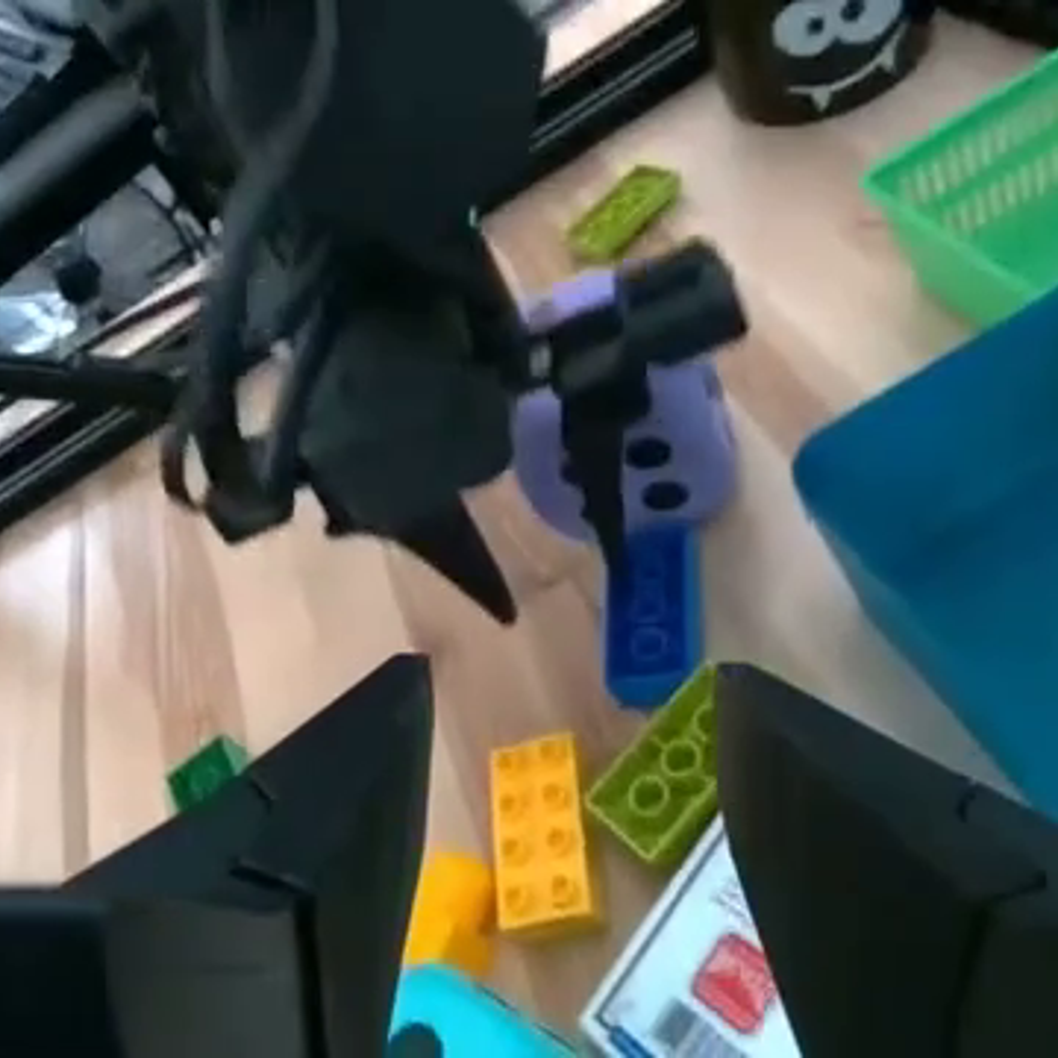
Planning a pinch grasp on the studded plastic brick @ (x=545, y=906): how wide is it? Roughly is fine.
1 inch
Tell me the distance between the camera and the studded plastic brick @ (x=545, y=906). Roughly is fine.
12 inches
